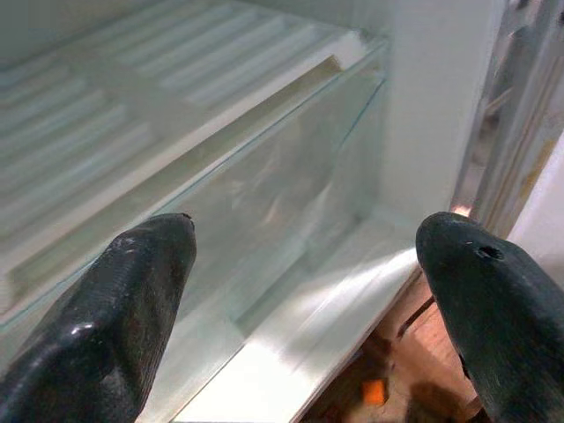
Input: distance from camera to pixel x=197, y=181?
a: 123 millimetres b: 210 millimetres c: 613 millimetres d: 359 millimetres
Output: b
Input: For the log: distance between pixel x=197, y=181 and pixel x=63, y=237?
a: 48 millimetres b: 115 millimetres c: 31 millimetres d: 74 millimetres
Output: d
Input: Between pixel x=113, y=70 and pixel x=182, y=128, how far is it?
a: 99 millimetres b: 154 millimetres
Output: a
